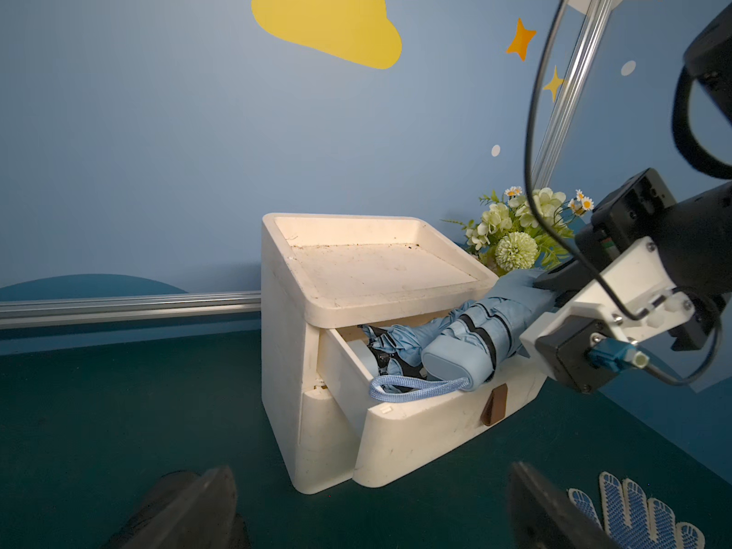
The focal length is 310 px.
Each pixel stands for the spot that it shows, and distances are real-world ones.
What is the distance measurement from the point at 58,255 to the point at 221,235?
0.230 m

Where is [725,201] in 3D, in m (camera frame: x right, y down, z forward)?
(0.190, -0.036, 0.161)

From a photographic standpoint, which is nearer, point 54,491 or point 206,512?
point 206,512

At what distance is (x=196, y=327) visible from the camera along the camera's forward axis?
0.589 meters

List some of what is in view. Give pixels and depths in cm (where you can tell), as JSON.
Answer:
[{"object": "white cabinet", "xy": [282, 332]}, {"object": "blue umbrella", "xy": [473, 332], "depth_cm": 23.5}]

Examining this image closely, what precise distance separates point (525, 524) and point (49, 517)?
1.487 feet

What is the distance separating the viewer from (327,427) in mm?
304

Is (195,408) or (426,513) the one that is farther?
(195,408)

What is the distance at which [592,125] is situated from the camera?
658 millimetres

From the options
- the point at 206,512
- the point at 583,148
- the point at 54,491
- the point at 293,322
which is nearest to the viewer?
the point at 206,512

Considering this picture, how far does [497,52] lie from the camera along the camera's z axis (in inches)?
23.95

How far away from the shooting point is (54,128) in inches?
16.42

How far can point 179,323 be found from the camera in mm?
570

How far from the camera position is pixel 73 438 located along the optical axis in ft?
1.215

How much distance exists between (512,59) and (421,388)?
0.672 metres

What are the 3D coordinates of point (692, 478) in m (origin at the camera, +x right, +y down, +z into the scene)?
(0.509, 0.295, 0.451)

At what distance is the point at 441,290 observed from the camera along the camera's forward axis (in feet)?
1.046

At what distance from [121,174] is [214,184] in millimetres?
123
